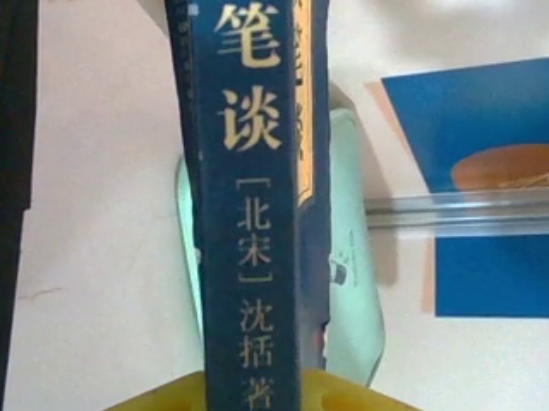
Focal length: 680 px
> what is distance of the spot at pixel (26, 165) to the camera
27 cm.
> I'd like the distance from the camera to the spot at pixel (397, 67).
It's roughly 59 cm from the lens.
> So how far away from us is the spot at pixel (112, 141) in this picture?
43 cm or so.
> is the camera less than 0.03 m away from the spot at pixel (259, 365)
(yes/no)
no
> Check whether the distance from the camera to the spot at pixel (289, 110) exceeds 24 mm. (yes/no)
yes
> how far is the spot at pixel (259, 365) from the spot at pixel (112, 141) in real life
~39 cm
